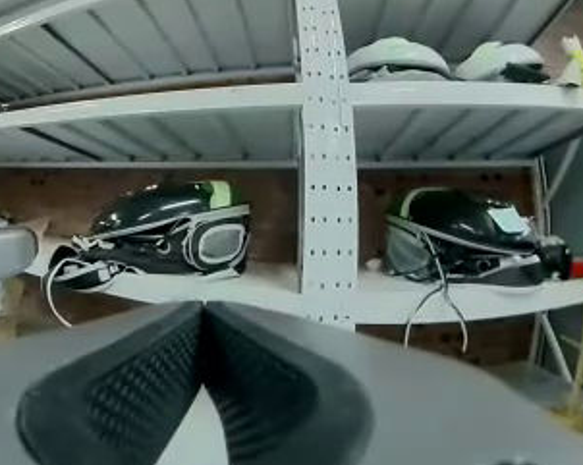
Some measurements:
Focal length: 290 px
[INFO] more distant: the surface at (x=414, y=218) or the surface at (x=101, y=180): surface at (x=101, y=180)
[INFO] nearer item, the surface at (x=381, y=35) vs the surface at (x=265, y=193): surface at (x=381, y=35)
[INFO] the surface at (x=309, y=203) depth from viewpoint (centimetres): 55.4
